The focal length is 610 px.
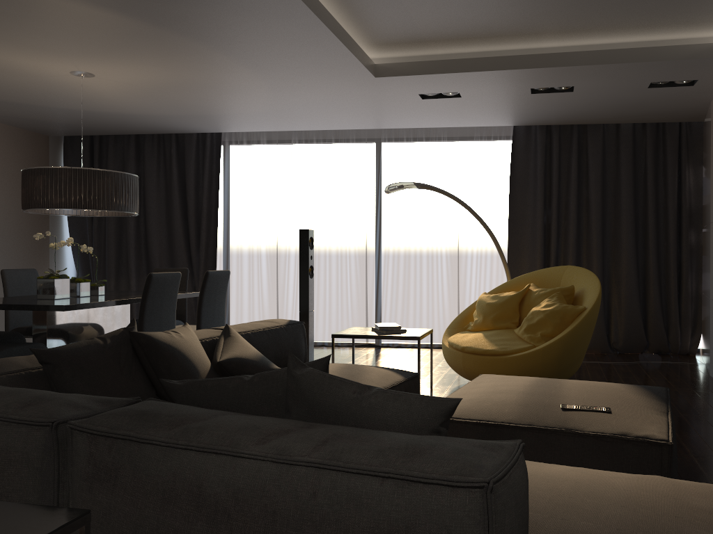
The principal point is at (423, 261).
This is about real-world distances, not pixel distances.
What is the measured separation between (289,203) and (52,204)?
3.22m

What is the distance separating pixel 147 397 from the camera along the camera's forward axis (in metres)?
2.48

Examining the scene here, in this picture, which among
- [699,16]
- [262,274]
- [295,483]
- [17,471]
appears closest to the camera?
[295,483]

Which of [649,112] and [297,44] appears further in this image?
[649,112]

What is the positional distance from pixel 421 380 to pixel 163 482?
408cm

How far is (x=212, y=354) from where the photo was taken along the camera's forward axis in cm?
310

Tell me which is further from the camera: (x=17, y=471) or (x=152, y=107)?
(x=152, y=107)

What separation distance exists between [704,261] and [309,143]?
4.60 metres

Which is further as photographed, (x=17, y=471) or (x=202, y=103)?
(x=202, y=103)

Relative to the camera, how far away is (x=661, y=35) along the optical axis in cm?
445

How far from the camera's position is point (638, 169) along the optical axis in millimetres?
6695

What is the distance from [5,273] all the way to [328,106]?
123 inches

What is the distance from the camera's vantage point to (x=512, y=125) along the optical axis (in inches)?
260

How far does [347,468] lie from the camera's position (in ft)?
3.90

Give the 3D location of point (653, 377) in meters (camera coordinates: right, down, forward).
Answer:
(2.05, 1.05, 5.47)

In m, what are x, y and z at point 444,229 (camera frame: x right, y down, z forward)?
(0.24, -0.37, 7.23)

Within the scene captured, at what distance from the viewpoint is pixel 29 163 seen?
695 centimetres

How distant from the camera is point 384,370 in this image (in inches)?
139

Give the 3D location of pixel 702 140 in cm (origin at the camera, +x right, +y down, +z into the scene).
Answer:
(297, -129, 652)

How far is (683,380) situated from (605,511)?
420cm

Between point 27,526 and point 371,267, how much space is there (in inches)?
243

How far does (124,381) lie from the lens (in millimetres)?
2403

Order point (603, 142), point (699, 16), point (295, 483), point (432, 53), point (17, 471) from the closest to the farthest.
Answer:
point (295, 483), point (17, 471), point (699, 16), point (432, 53), point (603, 142)
